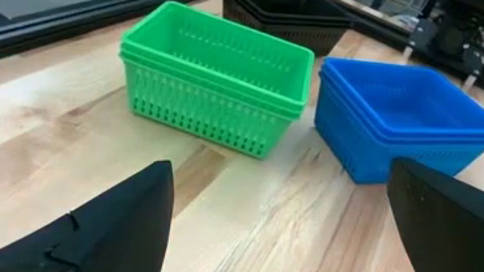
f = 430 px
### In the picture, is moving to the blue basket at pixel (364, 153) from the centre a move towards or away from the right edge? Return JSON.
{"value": "towards"}

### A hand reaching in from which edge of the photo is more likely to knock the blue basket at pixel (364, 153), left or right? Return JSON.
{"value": "right"}

